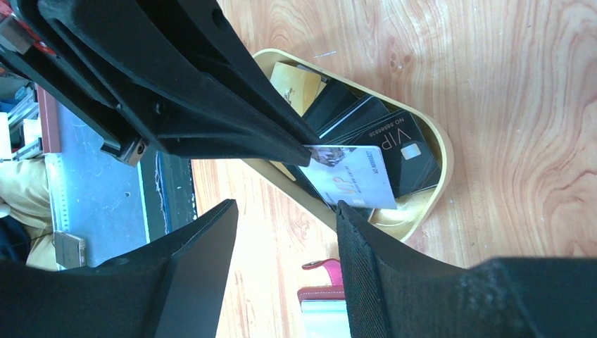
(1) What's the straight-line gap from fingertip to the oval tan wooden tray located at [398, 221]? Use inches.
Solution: 4.5
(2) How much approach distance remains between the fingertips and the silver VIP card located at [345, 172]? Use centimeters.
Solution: 3.6
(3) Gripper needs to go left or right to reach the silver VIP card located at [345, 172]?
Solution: right
